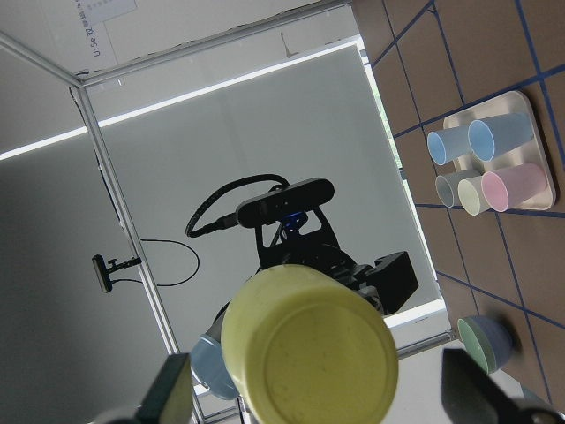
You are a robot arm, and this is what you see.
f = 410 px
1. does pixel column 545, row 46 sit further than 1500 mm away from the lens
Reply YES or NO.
NO
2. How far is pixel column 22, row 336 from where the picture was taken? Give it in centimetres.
about 233.6 cm
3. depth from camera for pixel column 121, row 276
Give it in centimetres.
about 139.4 cm
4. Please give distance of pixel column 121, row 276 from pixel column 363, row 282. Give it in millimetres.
about 1293 mm
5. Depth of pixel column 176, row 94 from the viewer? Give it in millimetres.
about 2315 mm
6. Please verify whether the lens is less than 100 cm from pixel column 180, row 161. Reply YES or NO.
NO
